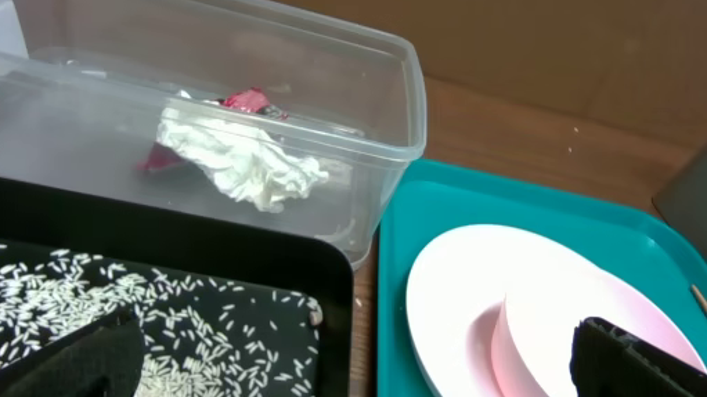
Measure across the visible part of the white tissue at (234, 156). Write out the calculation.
True span ≈ 9.3 cm
Endpoints: (162, 117), (306, 196)
Apparent span = √((306 − 162)² + (196 − 117)²) = 164 px
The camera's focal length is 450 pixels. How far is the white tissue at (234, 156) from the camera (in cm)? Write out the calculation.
Depth = focal length × true span / apparent span = 450 × 9.3 / 164 = 25.5 cm
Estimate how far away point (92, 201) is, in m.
0.251
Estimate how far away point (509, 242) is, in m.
0.347
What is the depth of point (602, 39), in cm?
56.3
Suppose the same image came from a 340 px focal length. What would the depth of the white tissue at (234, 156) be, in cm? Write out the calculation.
Depth = focal length × true span / apparent span = 340 × 9.3 / 164 = 19.3 cm
